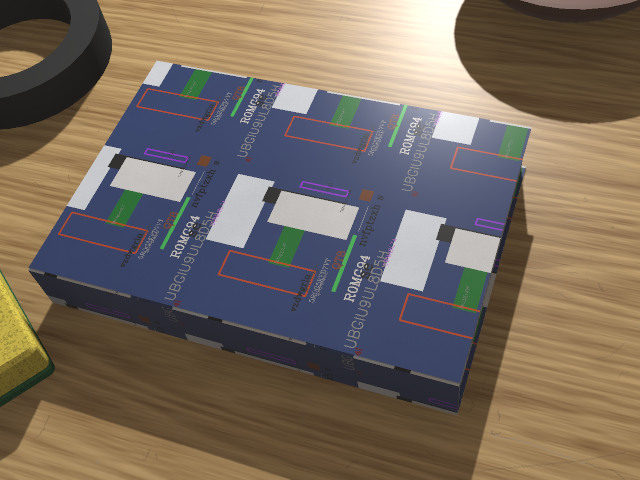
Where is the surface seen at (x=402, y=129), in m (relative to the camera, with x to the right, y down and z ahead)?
(0.040, -0.053, 0.403)

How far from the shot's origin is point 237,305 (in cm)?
35.8

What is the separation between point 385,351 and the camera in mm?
337

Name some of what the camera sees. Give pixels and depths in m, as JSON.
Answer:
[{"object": "book", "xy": [295, 229], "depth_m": 0.376}]

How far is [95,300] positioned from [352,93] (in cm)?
18.0

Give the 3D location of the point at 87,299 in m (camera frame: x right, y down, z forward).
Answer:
(-0.108, 0.028, 0.387)

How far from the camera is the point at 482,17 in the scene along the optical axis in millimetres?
484

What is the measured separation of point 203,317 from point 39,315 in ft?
0.32

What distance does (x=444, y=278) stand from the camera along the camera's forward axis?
353mm

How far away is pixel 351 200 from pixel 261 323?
0.239 ft

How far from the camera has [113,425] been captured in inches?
14.41

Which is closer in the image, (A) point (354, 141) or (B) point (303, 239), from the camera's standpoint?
(B) point (303, 239)

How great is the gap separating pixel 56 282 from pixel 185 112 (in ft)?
0.35

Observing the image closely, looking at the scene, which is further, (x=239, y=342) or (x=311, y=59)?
(x=311, y=59)

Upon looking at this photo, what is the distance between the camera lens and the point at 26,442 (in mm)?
366

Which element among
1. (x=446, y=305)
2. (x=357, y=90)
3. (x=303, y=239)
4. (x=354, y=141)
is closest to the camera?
(x=446, y=305)

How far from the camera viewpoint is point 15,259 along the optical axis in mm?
423

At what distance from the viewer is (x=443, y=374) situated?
329 mm
